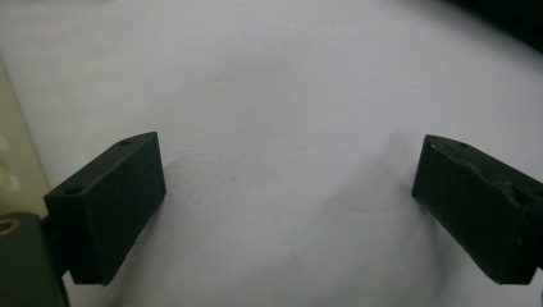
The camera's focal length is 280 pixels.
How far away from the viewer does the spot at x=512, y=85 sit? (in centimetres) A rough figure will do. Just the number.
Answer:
12
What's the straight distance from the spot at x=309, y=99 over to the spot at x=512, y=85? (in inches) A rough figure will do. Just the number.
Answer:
4
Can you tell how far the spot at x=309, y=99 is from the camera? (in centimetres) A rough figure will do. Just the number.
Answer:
12
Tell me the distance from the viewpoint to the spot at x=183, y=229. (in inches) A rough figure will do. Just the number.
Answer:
4
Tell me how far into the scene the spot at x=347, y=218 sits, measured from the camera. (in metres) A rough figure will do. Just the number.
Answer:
0.10
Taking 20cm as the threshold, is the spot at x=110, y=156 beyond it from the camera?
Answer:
no
